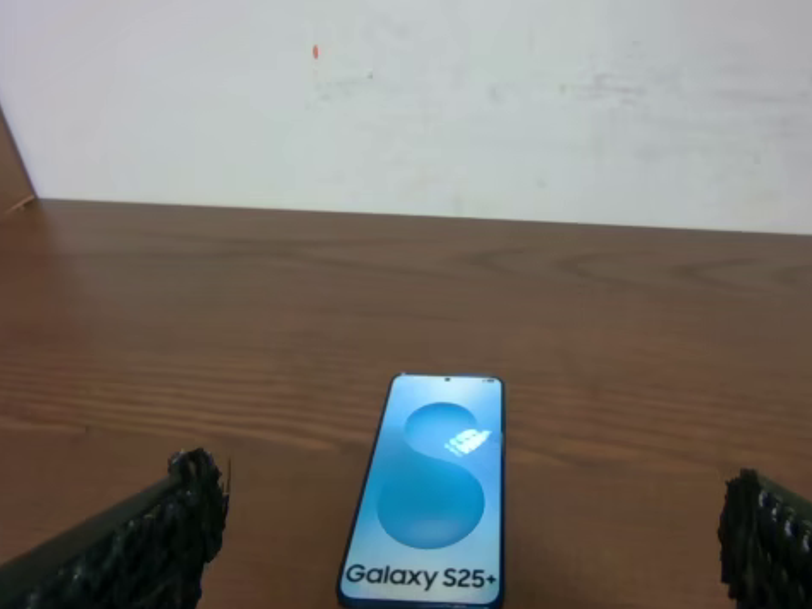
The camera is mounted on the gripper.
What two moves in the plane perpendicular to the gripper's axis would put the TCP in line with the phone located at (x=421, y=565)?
0.023 m to the left, 0.147 m down
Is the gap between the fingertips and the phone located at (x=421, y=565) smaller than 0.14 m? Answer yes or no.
No
